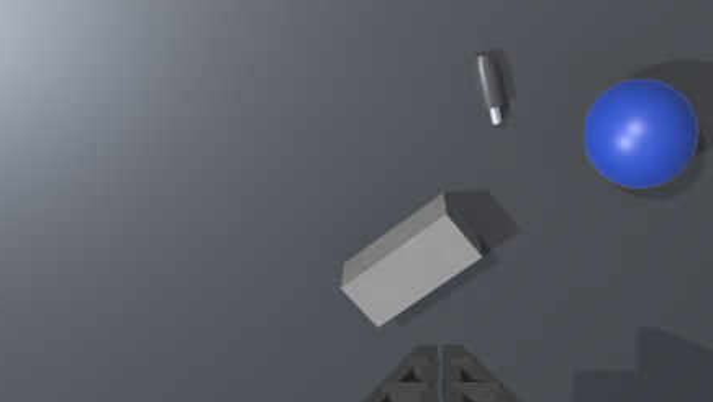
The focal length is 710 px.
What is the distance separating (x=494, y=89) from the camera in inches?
14.39

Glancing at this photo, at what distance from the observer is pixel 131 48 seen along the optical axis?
0.379m

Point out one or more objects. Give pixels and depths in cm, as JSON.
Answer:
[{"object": "plug", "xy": [489, 84], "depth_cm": 36.4}, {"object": "ball", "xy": [640, 133], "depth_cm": 32.8}, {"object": "block", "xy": [410, 261], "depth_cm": 39.0}]

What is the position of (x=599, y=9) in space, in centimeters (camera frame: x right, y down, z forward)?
(12.6, -10.0, 35.7)

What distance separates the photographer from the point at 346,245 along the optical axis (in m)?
0.421

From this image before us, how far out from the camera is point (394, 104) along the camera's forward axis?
38.4 centimetres

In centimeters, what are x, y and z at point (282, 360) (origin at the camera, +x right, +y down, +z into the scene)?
(-4.6, 10.0, 45.7)

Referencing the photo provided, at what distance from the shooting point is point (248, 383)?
1.525ft

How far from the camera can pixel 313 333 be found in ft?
1.468

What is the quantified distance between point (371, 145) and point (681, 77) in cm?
17.3

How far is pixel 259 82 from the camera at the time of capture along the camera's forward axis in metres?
0.383

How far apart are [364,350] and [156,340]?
0.424 ft

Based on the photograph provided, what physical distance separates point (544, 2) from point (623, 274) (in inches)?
6.82

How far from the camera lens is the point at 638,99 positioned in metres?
0.332

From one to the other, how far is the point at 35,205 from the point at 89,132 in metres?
0.058
